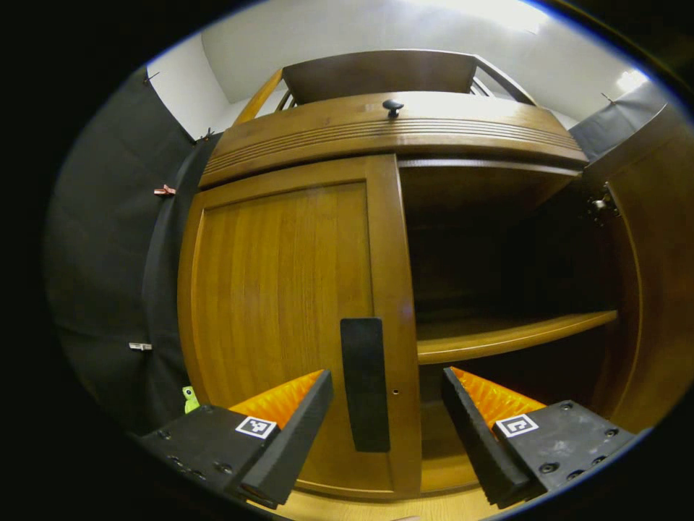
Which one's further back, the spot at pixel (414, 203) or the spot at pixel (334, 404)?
the spot at pixel (414, 203)
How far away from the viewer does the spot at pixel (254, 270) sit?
9.0 inches
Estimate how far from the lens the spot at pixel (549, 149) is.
7.3 inches
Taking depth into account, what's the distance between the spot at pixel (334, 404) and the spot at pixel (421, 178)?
12.1 inches
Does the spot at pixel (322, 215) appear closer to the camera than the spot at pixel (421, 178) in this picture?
yes
